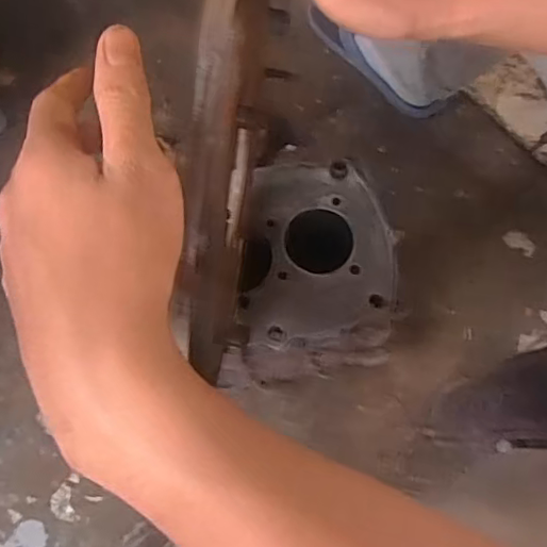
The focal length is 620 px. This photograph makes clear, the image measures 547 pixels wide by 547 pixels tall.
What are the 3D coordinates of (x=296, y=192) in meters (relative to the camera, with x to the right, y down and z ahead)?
(0.021, -0.078, 0.572)

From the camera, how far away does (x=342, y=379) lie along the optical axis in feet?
2.512

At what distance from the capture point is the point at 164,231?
20.8cm

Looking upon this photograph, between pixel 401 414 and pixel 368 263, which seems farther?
pixel 401 414

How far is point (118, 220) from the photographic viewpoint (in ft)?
0.667

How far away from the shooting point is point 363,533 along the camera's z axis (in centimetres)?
20.4

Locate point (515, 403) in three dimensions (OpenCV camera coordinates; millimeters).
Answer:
(209, 110, 563)

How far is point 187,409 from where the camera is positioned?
0.631ft

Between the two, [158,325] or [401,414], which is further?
[401,414]

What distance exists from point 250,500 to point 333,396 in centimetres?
58.7

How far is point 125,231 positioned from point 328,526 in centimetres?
11.0

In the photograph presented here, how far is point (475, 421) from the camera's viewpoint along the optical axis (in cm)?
64.7

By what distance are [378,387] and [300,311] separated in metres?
0.266

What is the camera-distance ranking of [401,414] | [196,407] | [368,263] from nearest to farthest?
[196,407], [368,263], [401,414]

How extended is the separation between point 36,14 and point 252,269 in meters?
0.721

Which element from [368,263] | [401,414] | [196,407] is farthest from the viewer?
[401,414]

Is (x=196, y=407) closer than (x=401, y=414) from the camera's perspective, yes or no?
Yes

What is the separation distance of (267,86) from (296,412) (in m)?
0.460

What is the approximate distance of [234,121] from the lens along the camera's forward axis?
32.2cm

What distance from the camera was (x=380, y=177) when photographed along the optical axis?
85.2cm

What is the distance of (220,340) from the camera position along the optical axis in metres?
0.350

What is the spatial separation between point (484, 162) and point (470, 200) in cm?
6.3

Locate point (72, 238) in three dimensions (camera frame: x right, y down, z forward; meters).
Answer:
(-0.066, -0.012, 0.199)
